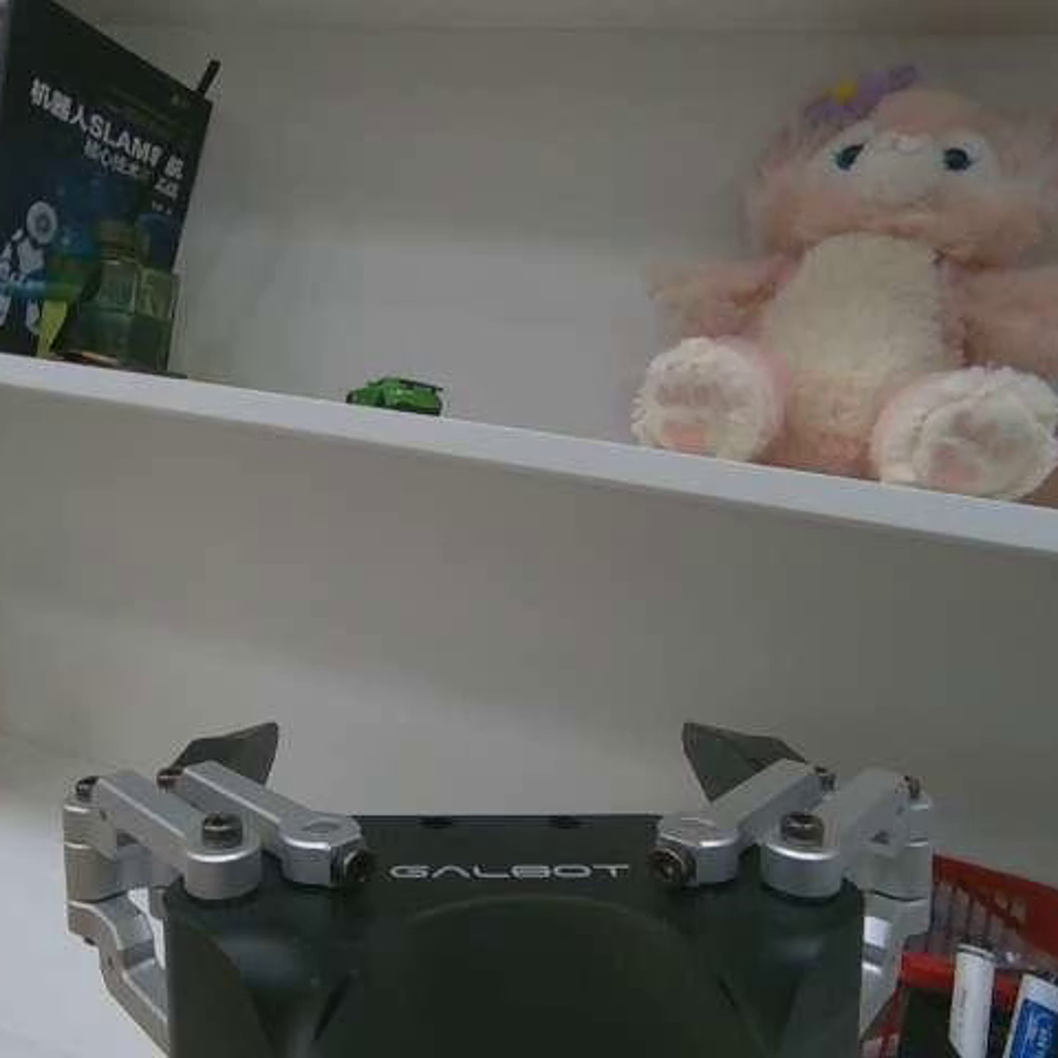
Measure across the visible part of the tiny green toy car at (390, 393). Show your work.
Real size ≈ 5.1 cm
Edge pixels: (359, 389), (442, 400)
Apparent size = √((442 − 359)² + (400 − 389)²) = 84 px
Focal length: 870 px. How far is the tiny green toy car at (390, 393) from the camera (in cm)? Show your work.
Depth = focal length × real size / apparent size = 870 × 5.1 / 84 = 52.8 cm
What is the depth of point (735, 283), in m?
0.530
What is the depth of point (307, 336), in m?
0.726
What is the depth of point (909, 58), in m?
0.584
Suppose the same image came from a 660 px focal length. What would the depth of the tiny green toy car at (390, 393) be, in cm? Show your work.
Depth = focal length × real size / apparent size = 660 × 5.1 / 84 = 40.1 cm
